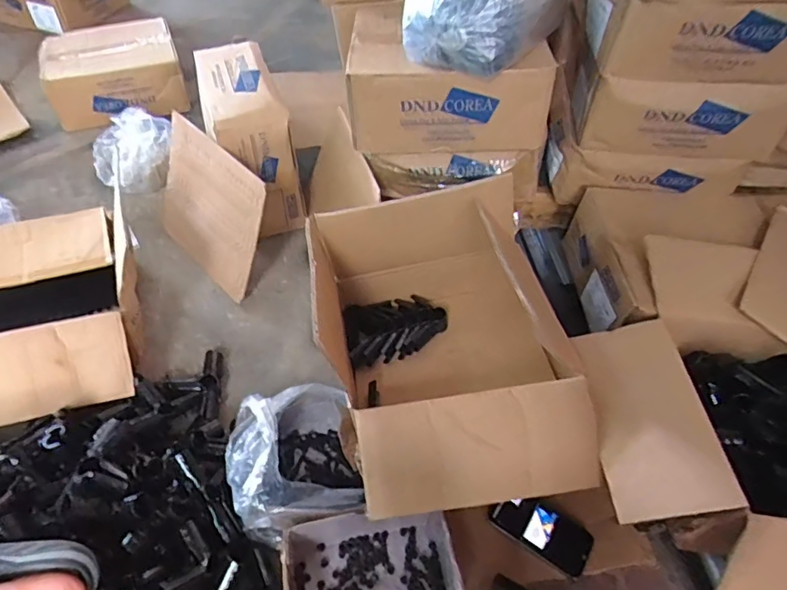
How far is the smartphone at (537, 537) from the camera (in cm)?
75.3
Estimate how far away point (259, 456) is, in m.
0.682
